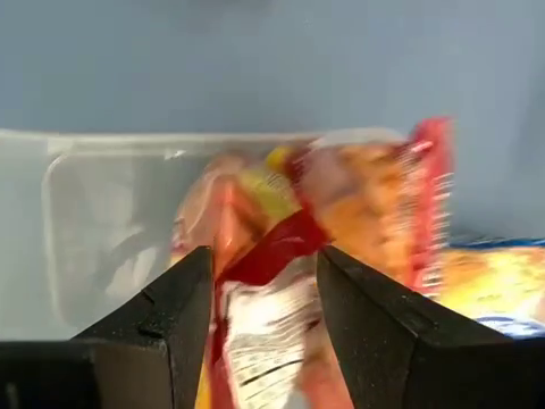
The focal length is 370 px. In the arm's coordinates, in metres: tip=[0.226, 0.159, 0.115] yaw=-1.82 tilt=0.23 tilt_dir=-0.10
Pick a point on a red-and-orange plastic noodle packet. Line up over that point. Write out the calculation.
Red-and-orange plastic noodle packet: pixel (332, 216)
Where the gripper would land: (270, 256)
Offset right in the picture ≈ 0.024 m
Offset up in the picture ≈ 0.010 m
Picture right, in the arm's axes = (cos(yaw), sin(yaw)) = (cos(-1.82), sin(-1.82)) = (-0.247, -0.969)
Picture up, in the arm's axes = (-sin(yaw), cos(yaw)) = (0.969, -0.247)
Move = offset right · picture right + offset up · picture up = 0.024 · (-0.247, -0.969) + 0.010 · (0.969, -0.247) = (0.004, -0.026) m
New position = tip + move = (0.226, 0.159) + (0.004, -0.026) = (0.230, 0.133) m
Length of the move = √(0.004² + (-0.026)²) = 0.026 m
Lined up to begin with (within 0.02 m)? 0.026 ≥ 0.02, so no
